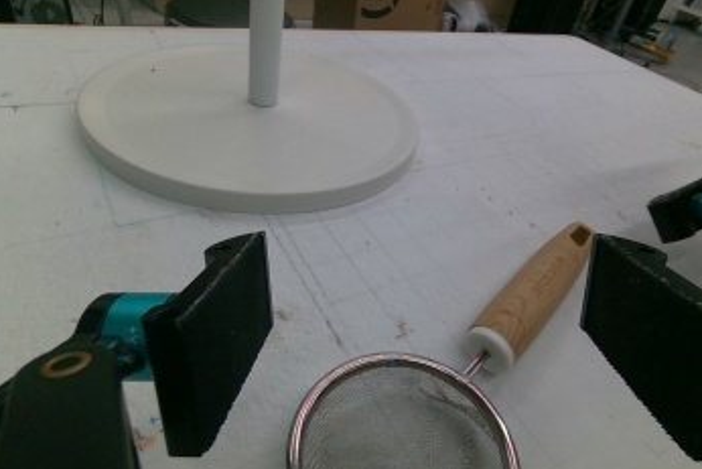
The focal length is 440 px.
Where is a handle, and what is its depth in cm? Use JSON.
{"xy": [516, 315], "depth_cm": 18.1}
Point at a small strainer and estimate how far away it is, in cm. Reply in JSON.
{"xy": [398, 423], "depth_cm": 15.5}
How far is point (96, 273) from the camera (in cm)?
17.9
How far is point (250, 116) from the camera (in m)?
0.276
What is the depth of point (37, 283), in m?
0.170
